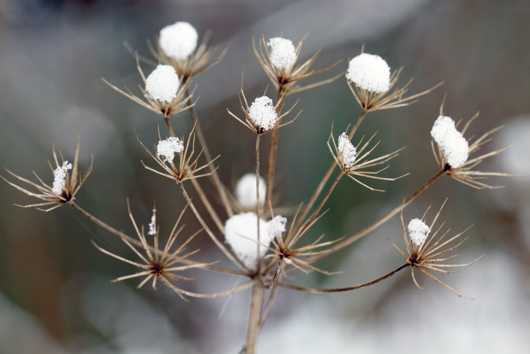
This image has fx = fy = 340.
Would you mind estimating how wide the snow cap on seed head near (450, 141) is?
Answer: 0.6 centimetres
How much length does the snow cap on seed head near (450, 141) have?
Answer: 1.2 centimetres
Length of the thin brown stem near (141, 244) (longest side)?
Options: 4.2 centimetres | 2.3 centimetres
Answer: 4.2 centimetres
